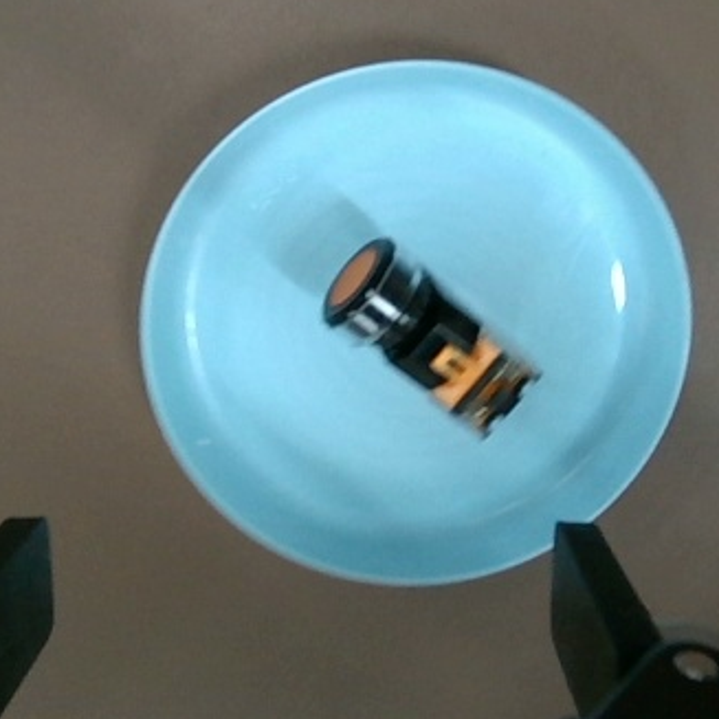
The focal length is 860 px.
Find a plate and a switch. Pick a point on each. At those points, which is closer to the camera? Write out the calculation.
Plate: at (280, 434), depth ≈ 31.1 cm
Switch: at (427, 337), depth ≈ 27.3 cm
Comparison: 27.3 < 31.1
Closer to the camera: switch
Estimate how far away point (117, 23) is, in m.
0.28
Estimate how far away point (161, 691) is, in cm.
34.2
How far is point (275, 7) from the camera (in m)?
0.28
